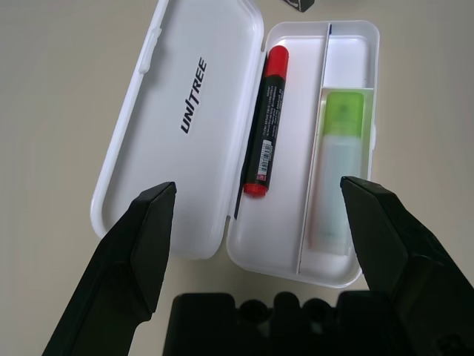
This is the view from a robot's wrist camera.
true width of the red marker @ [266, 122] - 18 millimeters
sensor-to-red marker @ [266, 122] distance - 211 millimeters
distance the red marker @ [266, 122] to the lid @ [174, 167] - 77 millimeters
